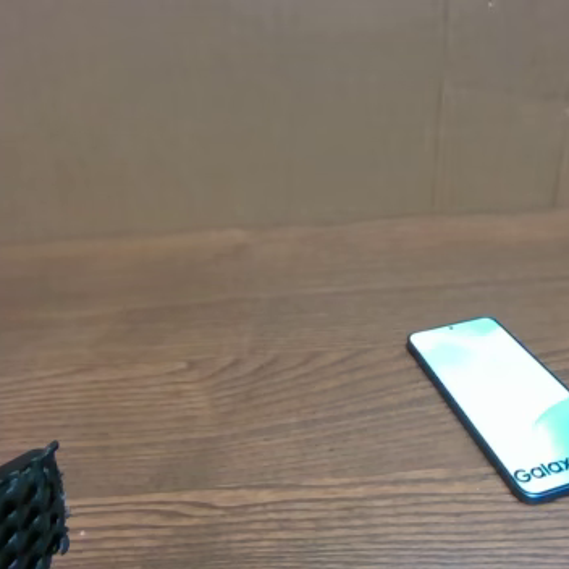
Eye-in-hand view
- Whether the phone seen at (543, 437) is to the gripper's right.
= Yes.
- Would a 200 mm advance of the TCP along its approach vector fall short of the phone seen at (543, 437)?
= No.
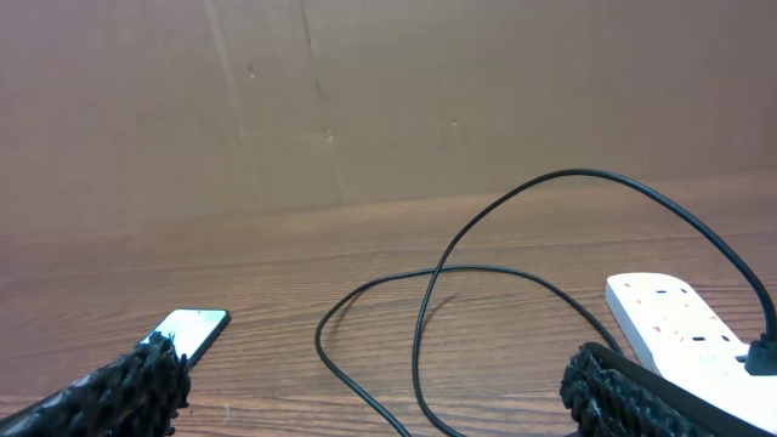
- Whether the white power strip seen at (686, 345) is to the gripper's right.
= Yes.
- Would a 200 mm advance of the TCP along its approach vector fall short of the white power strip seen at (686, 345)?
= No.
